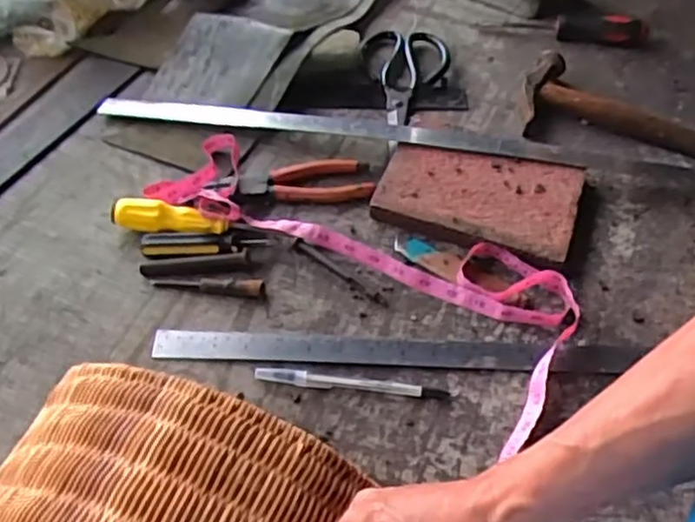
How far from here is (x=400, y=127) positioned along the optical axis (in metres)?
0.725

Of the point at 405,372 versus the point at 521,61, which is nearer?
the point at 405,372

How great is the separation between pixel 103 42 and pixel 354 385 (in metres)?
0.542

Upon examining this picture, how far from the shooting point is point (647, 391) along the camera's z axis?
0.363 metres

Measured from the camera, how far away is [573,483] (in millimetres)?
365

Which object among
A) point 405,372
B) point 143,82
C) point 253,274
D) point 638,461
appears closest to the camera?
point 638,461

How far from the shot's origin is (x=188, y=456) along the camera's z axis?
0.437 m

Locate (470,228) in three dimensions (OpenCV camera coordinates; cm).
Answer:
(11.3, -3.0, 63.7)

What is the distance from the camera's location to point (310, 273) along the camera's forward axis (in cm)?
62.4

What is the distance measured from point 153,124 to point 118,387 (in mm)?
348

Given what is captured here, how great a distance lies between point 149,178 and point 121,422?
1.004 feet

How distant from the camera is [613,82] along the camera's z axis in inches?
32.18

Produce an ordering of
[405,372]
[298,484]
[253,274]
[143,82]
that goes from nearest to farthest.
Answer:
[298,484], [405,372], [253,274], [143,82]

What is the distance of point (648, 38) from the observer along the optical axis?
87.3 cm

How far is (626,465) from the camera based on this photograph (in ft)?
1.183

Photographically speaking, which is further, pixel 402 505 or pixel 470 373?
pixel 470 373

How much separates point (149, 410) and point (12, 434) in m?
0.140

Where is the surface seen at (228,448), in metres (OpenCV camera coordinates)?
(-0.076, 0.119, 0.444)

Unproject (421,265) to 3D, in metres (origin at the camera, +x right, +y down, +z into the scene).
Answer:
(0.067, 0.004, 0.631)

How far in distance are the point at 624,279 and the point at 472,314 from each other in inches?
5.98

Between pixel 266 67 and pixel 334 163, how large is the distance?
0.541ft

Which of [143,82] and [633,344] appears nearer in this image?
[633,344]

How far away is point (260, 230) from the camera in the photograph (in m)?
0.636
